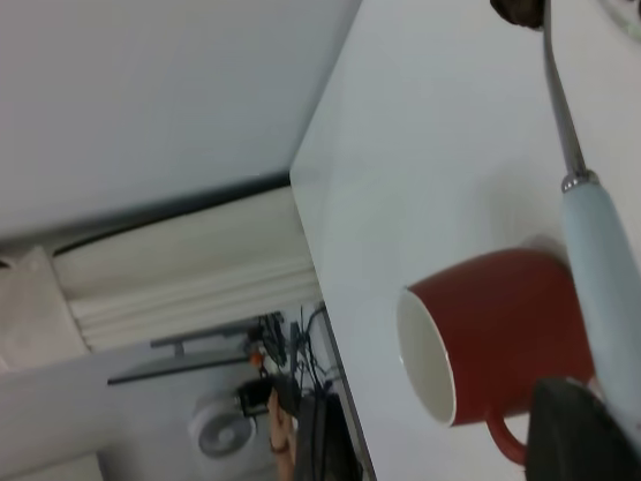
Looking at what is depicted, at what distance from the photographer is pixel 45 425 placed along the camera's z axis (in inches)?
110.99

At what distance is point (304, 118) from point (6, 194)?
1.153 feet

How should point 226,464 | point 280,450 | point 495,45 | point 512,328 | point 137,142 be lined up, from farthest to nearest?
1. point 226,464
2. point 280,450
3. point 137,142
4. point 495,45
5. point 512,328

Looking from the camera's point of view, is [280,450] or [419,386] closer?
[419,386]

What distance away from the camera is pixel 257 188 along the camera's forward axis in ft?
3.408

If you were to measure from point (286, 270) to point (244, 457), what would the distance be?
2.193m

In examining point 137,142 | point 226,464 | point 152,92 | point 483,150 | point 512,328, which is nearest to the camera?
point 512,328

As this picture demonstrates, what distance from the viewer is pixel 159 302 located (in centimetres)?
95.2

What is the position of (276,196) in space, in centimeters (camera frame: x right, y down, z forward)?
(-6.4, -6.3, 101.3)

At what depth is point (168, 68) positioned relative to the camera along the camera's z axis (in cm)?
61.9

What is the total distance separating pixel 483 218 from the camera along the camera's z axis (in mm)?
464

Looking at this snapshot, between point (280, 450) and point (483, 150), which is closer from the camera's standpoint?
point (483, 150)

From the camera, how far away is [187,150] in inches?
32.21

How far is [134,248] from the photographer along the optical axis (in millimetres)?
959

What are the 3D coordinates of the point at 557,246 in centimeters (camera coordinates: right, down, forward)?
(13.1, 0.3, 38.9)

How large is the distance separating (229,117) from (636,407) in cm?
68.5

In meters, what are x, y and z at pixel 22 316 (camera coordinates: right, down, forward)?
(-0.383, 0.098, 0.915)

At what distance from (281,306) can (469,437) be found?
0.488 metres

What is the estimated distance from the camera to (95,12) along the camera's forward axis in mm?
509

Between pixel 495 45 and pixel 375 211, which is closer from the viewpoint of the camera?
pixel 495 45

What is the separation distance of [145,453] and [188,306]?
2152mm

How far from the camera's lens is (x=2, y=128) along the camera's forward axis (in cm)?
64.9

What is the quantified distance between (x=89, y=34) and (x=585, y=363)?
0.418m
